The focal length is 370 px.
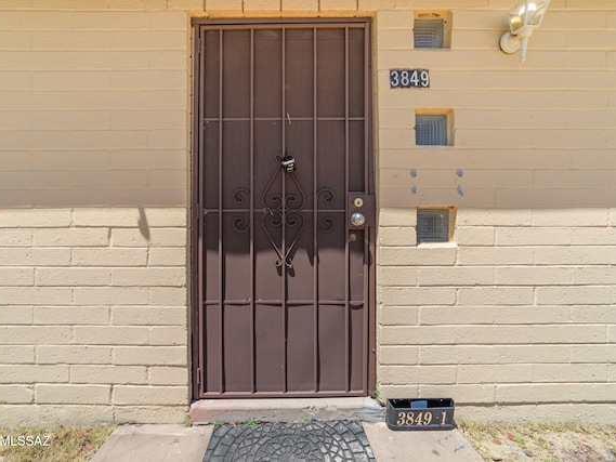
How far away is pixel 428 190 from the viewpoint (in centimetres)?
266

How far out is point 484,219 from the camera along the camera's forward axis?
2675 millimetres

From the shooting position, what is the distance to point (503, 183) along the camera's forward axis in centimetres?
267

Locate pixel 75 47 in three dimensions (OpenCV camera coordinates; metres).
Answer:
(-1.65, -1.31, 2.62)

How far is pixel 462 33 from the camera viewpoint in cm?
267

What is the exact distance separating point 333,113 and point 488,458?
2529 millimetres

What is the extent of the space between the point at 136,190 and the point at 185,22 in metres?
1.25

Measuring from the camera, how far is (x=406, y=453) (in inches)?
93.9

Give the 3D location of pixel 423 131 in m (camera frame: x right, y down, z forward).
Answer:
(0.84, -0.73, 2.73)

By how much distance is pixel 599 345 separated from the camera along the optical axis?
2717mm

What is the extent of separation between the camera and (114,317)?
2.64 m

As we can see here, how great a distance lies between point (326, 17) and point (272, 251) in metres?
1.76

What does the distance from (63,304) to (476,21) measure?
357 centimetres

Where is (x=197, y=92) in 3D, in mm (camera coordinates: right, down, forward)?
(-813, -1019, 2729)

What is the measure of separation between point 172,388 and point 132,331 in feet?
1.64

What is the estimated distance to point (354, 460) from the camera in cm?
232

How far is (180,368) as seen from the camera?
266 cm

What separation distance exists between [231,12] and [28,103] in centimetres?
157
